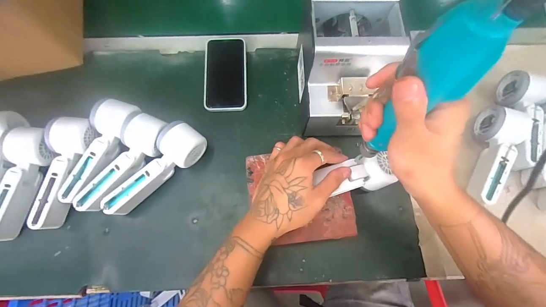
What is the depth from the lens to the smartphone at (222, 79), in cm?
45.8
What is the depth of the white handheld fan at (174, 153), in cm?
38.3
